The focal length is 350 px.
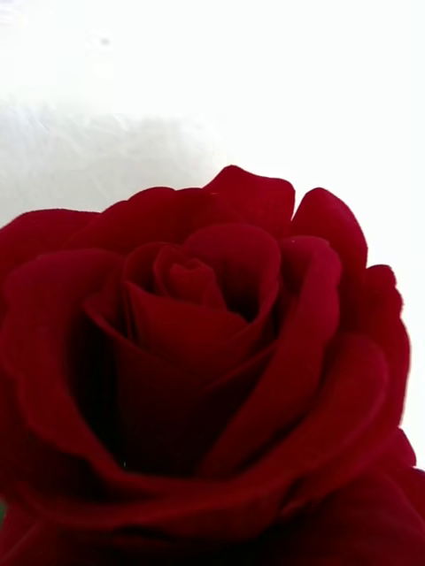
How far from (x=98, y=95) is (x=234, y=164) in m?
0.045

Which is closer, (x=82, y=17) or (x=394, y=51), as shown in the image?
(x=82, y=17)

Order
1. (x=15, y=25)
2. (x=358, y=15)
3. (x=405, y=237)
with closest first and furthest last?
1. (x=15, y=25)
2. (x=358, y=15)
3. (x=405, y=237)

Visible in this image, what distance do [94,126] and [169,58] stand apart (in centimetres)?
3.0

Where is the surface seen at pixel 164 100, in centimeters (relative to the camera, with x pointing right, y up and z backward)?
(-1.4, 5.6, -10.5)

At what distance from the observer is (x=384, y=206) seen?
132 mm

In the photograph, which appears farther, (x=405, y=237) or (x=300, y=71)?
(x=405, y=237)

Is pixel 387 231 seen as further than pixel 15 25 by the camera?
Yes

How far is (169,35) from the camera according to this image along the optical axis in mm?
100

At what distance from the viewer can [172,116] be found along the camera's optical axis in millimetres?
107

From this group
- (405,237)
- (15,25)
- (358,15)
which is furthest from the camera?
(405,237)

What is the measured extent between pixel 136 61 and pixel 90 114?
2.0cm

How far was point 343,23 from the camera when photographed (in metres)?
0.111

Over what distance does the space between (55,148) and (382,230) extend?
0.118 metres

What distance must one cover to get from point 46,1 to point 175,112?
1.65 inches

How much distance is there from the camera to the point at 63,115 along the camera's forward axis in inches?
3.92

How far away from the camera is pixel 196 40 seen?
101 mm

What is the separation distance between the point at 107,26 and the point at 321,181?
82mm

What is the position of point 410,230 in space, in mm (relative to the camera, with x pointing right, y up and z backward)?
(80, 21, -138)

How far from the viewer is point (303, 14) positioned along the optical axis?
0.107 m

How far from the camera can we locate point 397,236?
0.137m

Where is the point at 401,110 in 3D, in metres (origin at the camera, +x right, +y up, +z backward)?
(0.069, 0.062, -0.124)

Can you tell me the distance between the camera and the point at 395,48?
118mm
